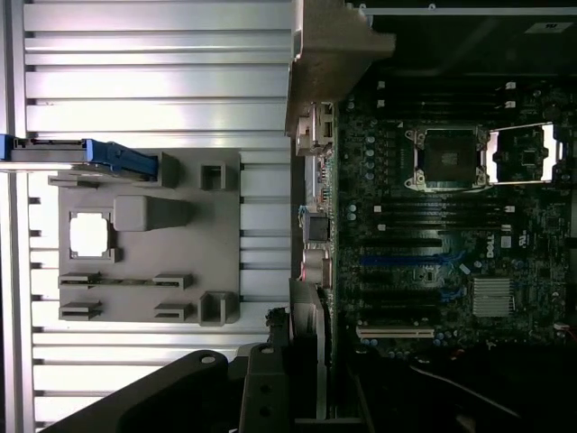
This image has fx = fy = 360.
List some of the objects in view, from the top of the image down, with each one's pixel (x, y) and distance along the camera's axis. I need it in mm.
1. green computer motherboard: [451, 200], 403 mm
2. silver heatsink: [492, 297], 402 mm

